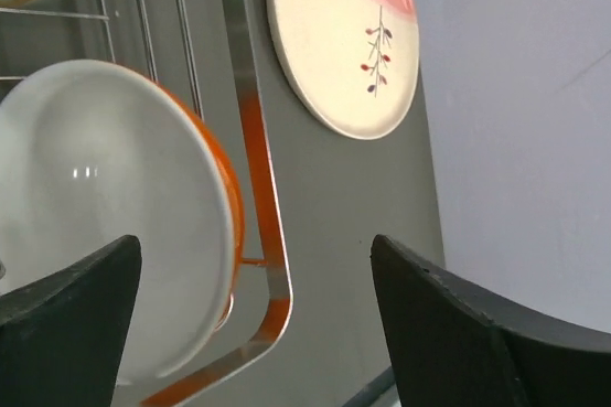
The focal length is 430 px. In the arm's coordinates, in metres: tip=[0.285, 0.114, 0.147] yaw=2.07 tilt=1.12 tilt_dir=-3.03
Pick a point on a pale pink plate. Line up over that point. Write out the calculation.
Pale pink plate: pixel (344, 27)
Spot straight below the gripper: (117, 239)
Gap right in the image ≈ 0.192 m
Gap up in the image ≈ 0.188 m
Image right, in the arm's axes = (cos(yaw), sin(yaw)) = (cos(2.07), sin(2.07)) = (-0.479, 0.878)
Image up, in the arm's axes = (-sin(yaw), cos(yaw)) = (-0.878, -0.479)
Move = gap right * image right + gap up * image up = 0.192 * (-0.479, 0.878) + 0.188 * (-0.878, -0.479) = (-0.257, 0.079) m
Goal = tip + move = (0.285, 0.114) + (-0.257, 0.079) = (0.028, 0.193) m
Length of the move = sqrt((-0.257)^2 + 0.079^2) = 0.269 m
Already lined up (within 0.02 m)? 0.269 >= 0.02, so no
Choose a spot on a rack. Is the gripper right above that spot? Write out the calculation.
Rack: pixel (164, 402)
Spot straight below the gripper: (117, 239)
Gap right in the image ≈ -0.017 m, after correcting for the viewing angle (in raw pixels, the point is right of the landing spot)
Gap up in the image ≈ -0.058 m
Image right, in the arm's axes = (cos(yaw), sin(yaw)) = (cos(2.07), sin(2.07)) = (-0.479, 0.878)
Image up, in the arm's axes = (-sin(yaw), cos(yaw)) = (-0.878, -0.479)
Move = gap right * image right + gap up * image up = -0.017 * (-0.479, 0.878) + (-0.058) * (-0.878, -0.479) = (0.059, 0.013) m
Goal = tip + move = (0.285, 0.114) + (0.059, 0.013) = (0.344, 0.127) m
Length of the move = sqrt(0.059^2 + 0.013^2) = 0.060 m
Lined up (within 0.02 m)? 0.060 >= 0.02, so no
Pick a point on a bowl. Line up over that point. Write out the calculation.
Bowl: pixel (94, 157)
Spot straight below the gripper: (117, 239)
Gap right in the image ≈ -0.042 m
Gap up in the image ≈ 0.032 m
Image right, in the arm's axes = (cos(yaw), sin(yaw)) = (cos(2.07), sin(2.07)) = (-0.479, 0.878)
Image up, in the arm's axes = (-sin(yaw), cos(yaw)) = (-0.878, -0.479)
Move = gap right * image right + gap up * image up = -0.042 * (-0.479, 0.878) + 0.032 * (-0.878, -0.479) = (-0.008, -0.052) m
Goal = tip + move = (0.285, 0.114) + (-0.008, -0.052) = (0.277, 0.062) m
Length of the move = sqrt((-0.008)^2 + (-0.052)^2) = 0.053 m
Already lined up (within 0.02 m)? 0.053 >= 0.02, so no
